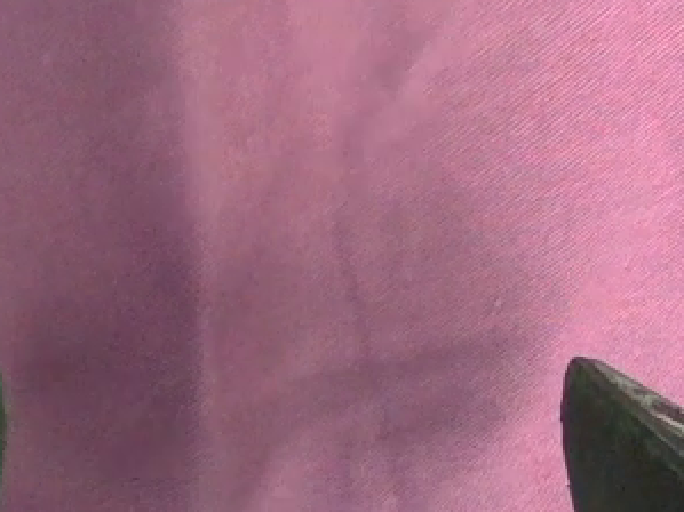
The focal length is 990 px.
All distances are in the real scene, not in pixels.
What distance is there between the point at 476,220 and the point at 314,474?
51 millimetres

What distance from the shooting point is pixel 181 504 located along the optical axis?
0.543 feet

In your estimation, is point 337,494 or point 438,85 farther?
point 337,494

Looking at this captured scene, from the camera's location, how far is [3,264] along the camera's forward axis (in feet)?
0.475

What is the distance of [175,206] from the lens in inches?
5.75

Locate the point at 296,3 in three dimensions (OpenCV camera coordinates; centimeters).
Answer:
(-0.7, -3.5, 13.8)

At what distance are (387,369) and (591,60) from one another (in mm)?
58

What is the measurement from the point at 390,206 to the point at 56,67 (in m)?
0.053

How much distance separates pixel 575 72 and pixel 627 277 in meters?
0.036

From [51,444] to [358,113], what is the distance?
2.84 inches

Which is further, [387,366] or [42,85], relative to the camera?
[387,366]

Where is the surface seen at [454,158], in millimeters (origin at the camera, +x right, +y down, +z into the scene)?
(17, -15, 151)

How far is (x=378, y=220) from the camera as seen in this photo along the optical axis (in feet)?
0.500

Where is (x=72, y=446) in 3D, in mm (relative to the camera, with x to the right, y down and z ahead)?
(-44, 31, 158)

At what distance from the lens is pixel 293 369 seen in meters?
0.160

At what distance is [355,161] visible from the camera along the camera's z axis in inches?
5.83

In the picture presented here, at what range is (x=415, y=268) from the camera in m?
0.157

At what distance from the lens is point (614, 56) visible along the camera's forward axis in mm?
149

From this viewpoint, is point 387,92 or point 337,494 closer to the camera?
point 387,92

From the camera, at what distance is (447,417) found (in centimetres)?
16.8

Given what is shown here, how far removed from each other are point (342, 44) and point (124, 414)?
2.67 inches
